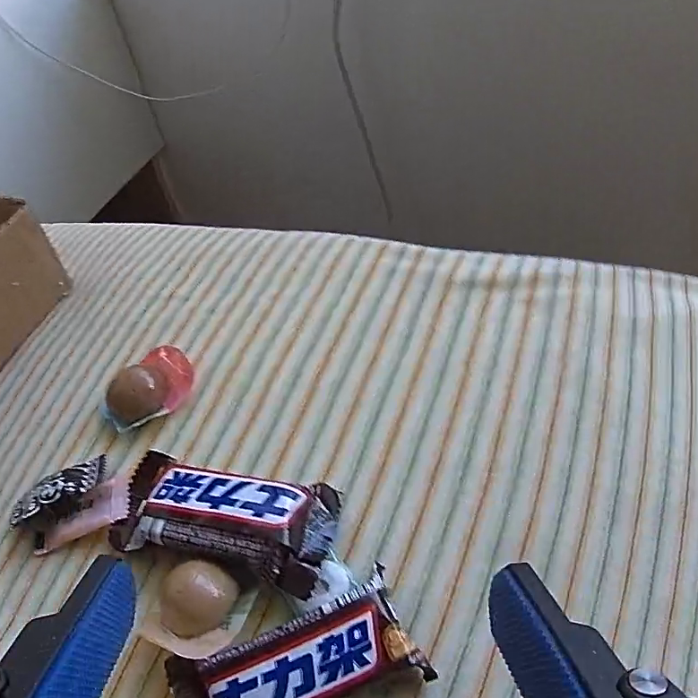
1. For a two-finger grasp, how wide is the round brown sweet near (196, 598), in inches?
Side to side, the width of the round brown sweet near (196, 598) is about 0.9 in.
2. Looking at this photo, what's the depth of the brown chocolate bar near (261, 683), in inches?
In this image, the depth of the brown chocolate bar near (261, 683) is roughly 5.7 in.
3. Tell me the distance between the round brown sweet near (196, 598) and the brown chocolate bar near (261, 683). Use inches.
The round brown sweet near (196, 598) and the brown chocolate bar near (261, 683) are 1.4 in apart.
